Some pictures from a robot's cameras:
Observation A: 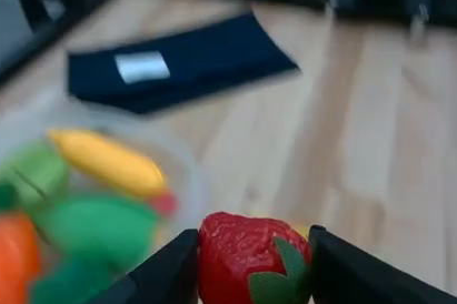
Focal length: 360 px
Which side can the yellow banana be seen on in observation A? left
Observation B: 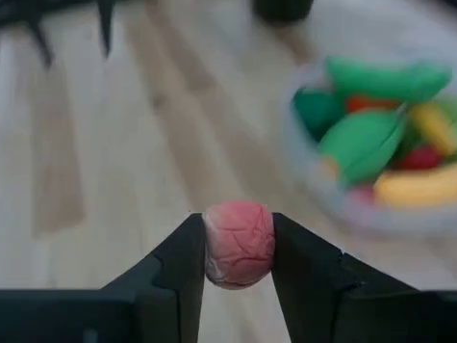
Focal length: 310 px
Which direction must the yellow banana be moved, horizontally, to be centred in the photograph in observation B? left
